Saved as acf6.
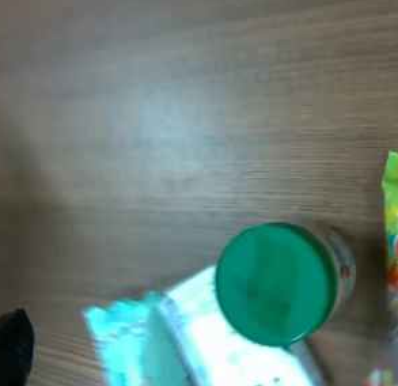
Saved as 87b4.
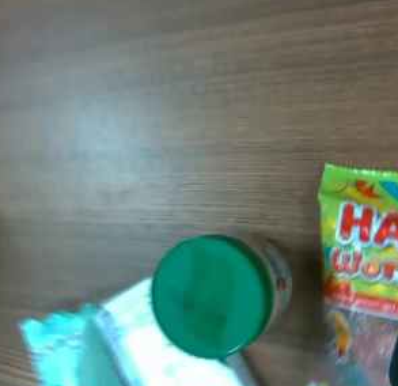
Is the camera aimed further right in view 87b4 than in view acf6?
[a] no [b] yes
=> b
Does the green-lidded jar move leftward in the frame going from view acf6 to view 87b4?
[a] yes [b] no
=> a
